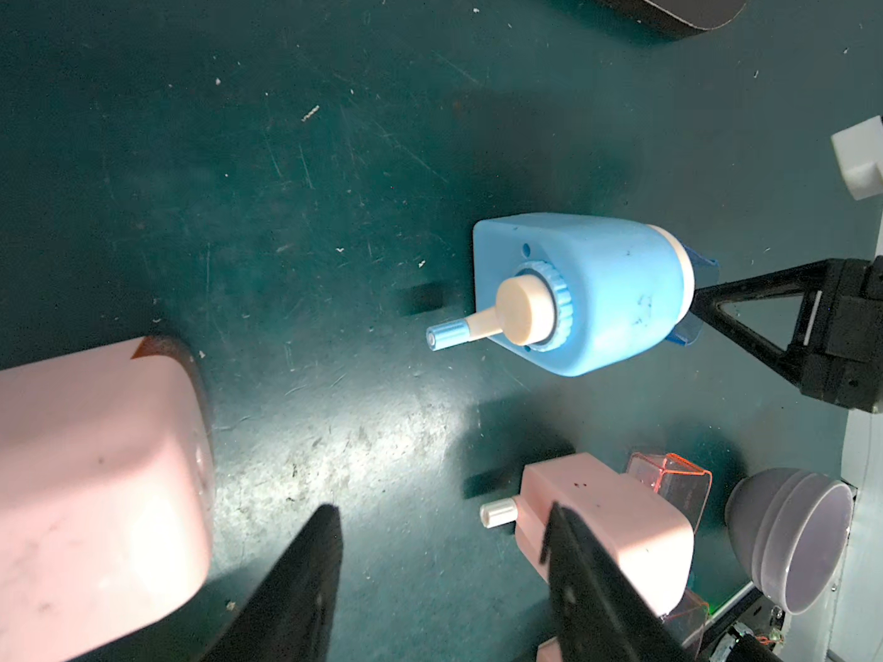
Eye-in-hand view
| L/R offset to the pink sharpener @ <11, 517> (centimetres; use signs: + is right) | -9 |
